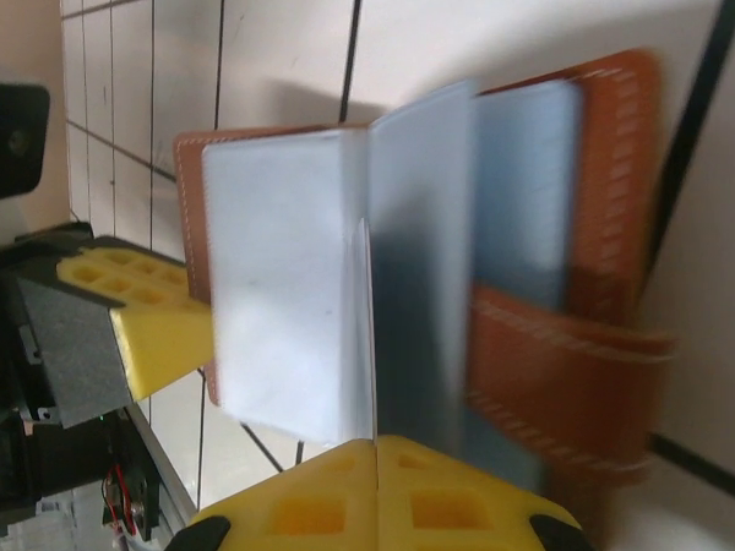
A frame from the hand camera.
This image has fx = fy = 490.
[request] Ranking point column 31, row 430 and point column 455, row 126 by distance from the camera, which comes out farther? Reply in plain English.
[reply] Point column 31, row 430 is farther.
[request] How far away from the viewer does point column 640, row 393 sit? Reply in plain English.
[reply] Roughly 8.4 centimetres.
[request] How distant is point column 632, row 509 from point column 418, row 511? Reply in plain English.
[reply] They're about 5.4 centimetres apart.
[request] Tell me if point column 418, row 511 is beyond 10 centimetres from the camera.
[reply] No
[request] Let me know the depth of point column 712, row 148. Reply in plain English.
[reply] Around 8.1 centimetres.
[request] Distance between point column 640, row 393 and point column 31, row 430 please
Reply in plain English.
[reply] It's about 45.0 centimetres.
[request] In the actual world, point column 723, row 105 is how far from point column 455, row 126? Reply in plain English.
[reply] About 4.6 centimetres, straight-line.
